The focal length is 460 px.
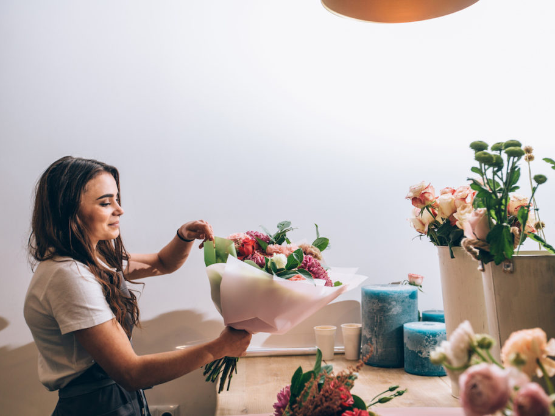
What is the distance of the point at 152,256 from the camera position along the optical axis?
1.66m

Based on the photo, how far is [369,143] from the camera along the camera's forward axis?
1.81m

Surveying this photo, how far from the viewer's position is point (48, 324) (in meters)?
1.25

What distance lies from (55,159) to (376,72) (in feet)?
4.18

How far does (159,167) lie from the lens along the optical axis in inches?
69.3

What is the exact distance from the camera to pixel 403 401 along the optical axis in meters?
1.19

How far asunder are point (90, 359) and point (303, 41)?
4.40ft

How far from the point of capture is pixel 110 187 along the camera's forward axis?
137cm

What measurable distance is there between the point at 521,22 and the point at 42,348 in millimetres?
2021

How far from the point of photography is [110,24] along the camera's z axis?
176cm

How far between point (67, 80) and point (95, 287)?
3.05ft

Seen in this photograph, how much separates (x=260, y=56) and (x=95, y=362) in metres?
1.22

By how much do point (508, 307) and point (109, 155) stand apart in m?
1.44

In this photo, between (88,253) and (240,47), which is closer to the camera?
(88,253)

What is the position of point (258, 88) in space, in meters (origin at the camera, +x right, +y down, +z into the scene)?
(-0.07, -0.47, 1.80)

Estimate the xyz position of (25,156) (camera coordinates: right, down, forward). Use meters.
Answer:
(-0.94, -0.19, 1.74)

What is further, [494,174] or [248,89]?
[248,89]

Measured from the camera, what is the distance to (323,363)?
155 cm

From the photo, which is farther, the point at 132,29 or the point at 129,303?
the point at 132,29

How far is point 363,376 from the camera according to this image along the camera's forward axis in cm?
145

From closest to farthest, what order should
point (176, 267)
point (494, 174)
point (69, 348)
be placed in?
1. point (494, 174)
2. point (69, 348)
3. point (176, 267)

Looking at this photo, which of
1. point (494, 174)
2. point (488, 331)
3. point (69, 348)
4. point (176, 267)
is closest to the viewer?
point (494, 174)

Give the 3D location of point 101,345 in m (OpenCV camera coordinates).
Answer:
(-0.43, 0.34, 1.15)
